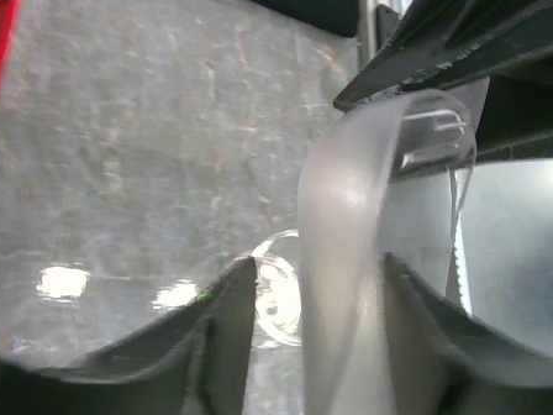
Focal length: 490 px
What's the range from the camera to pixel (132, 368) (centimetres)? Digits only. 7.2
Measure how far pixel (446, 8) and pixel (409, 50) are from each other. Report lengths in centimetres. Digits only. 2.3
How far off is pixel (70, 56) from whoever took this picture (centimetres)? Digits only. 37.6
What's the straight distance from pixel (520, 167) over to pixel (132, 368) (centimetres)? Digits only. 73.9
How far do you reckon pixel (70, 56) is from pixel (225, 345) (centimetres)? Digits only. 33.8
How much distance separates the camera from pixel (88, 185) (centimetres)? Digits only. 35.2
